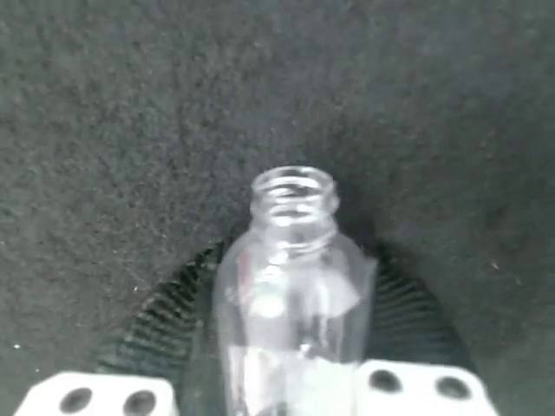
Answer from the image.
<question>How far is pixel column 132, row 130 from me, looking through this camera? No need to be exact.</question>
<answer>0.10 metres.</answer>
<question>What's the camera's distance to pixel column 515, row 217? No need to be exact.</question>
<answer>0.12 metres.</answer>
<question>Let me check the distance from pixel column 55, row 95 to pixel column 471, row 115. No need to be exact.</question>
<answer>0.11 metres.</answer>
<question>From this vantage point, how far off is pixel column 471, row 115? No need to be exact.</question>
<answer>0.11 metres.</answer>
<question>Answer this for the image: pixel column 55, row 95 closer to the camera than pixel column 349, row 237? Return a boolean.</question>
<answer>True</answer>
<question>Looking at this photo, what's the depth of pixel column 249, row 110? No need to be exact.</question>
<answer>0.11 metres.</answer>
